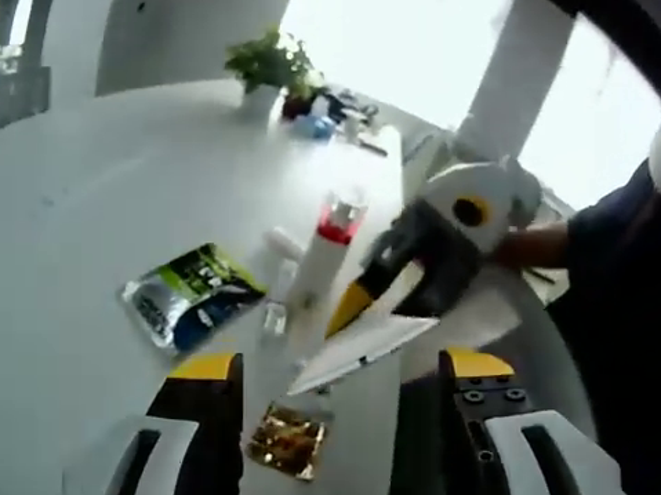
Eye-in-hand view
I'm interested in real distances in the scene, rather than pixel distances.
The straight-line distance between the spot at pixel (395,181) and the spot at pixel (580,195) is 101.1 inches.
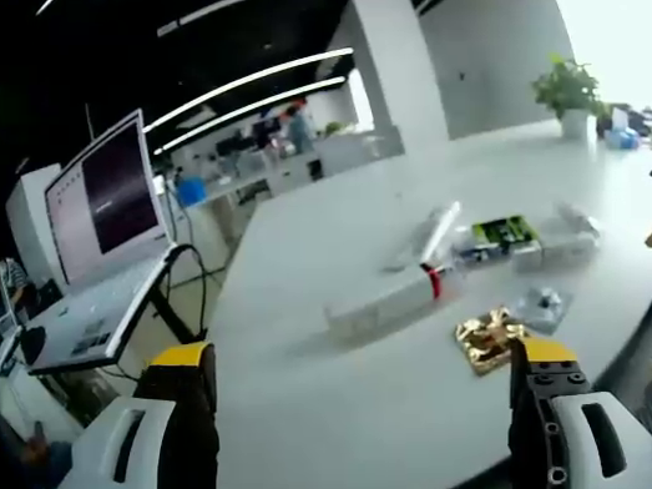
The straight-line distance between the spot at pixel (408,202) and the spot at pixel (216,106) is 206.4 inches.
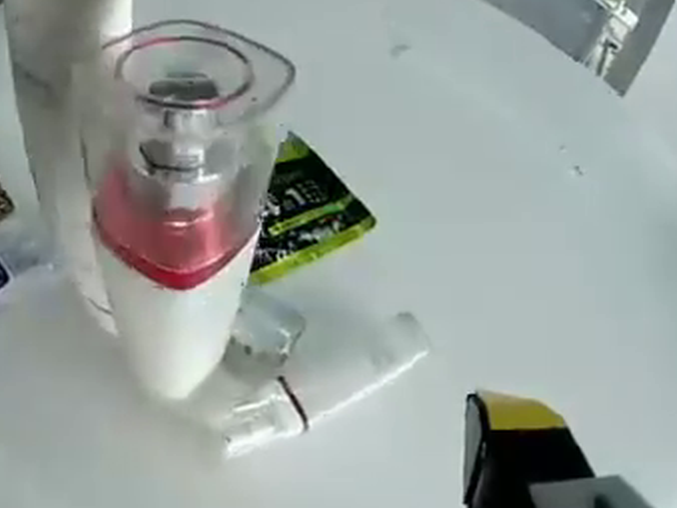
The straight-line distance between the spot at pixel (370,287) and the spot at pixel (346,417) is 3.3 inches.
